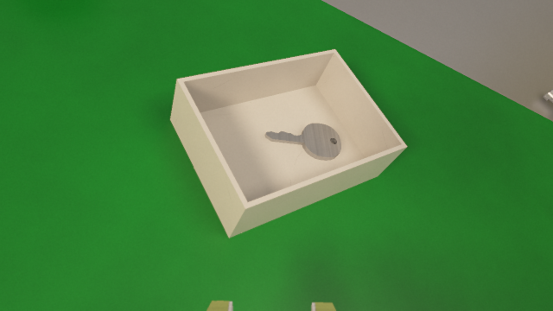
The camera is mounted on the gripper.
sideways offset of pixel column 108, row 106 from fingertips = Left by 3 inches
hand move to the tray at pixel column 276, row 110 = Right by 0 inches; up by 0 inches; forward by 5 inches
lateral move to align with pixel column 9, row 209 = Left by 4 inches
EE vertical move in image to aim at pixel column 108, row 106 = Up
the key forward separation from the gripper tips along the gripper's axis = 5 inches
pixel column 108, row 106 depth value = 8 inches
